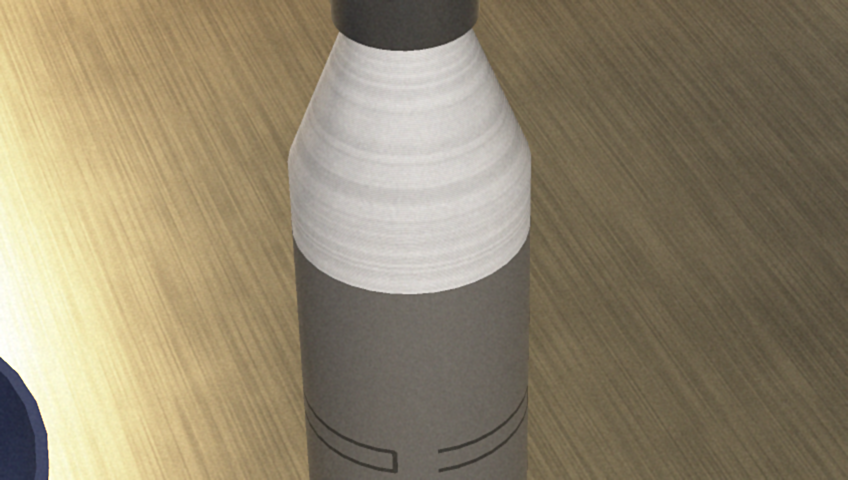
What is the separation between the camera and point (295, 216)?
46.4cm

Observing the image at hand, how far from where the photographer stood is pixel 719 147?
66.1 centimetres

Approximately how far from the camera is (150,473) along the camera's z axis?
0.554m

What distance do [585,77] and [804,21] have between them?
7.9 cm

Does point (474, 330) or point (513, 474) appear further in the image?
point (513, 474)

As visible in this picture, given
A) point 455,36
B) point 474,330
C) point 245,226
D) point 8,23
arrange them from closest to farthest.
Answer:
1. point 455,36
2. point 474,330
3. point 245,226
4. point 8,23

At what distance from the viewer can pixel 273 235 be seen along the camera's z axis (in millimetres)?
630

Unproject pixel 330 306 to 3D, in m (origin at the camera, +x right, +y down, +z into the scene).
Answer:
(-0.020, 0.014, 0.465)

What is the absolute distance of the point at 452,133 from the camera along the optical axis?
0.441 metres

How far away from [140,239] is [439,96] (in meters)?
0.211

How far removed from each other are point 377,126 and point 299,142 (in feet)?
0.083

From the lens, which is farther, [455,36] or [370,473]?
[370,473]

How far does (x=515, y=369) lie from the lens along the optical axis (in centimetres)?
48.4

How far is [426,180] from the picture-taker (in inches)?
17.41

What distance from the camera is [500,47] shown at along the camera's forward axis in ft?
2.318

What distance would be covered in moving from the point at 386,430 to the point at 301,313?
0.031 metres

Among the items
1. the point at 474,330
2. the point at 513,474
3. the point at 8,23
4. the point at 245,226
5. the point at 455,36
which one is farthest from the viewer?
the point at 8,23

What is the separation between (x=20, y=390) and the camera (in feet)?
1.717

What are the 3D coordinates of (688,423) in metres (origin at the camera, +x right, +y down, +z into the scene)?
(0.068, 0.047, 0.564)

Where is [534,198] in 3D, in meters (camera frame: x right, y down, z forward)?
(0.032, -0.012, 0.642)
